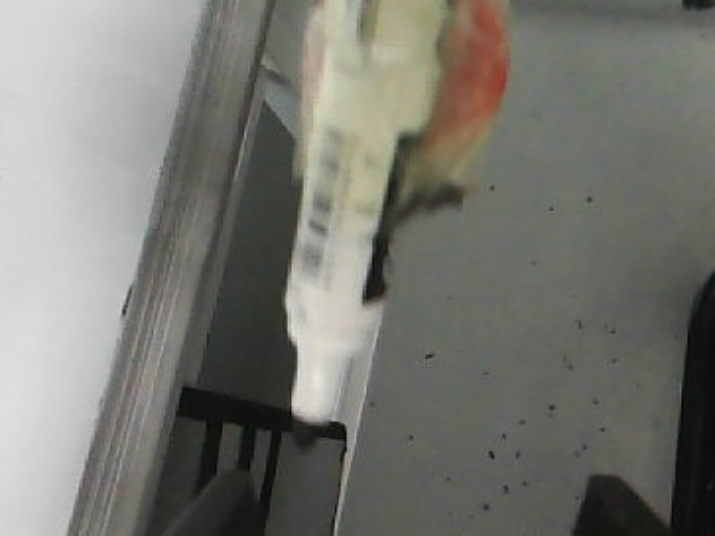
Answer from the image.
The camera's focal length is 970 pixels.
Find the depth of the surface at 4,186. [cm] 24.7cm, roughly.
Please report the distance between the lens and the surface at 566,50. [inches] The camera is 44.4in from the surface at 566,50.
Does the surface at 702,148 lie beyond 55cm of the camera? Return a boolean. true
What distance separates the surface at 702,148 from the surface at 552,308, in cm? 25.1cm
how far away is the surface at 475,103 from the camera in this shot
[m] Estimated at 0.137m.
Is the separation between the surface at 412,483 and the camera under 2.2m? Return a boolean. true
